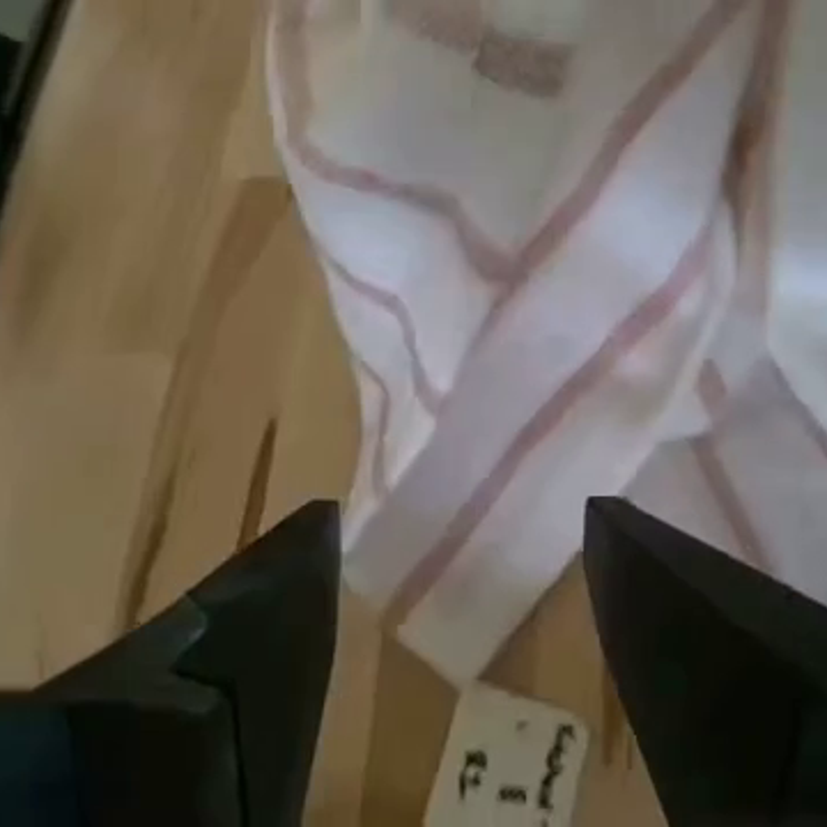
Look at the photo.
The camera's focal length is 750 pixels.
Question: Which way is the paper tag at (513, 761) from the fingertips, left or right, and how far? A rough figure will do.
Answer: right: 2 cm

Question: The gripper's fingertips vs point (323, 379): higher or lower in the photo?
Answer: lower

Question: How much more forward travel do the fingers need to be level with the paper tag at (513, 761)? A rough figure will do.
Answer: 6 cm

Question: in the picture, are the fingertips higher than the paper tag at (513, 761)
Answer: yes

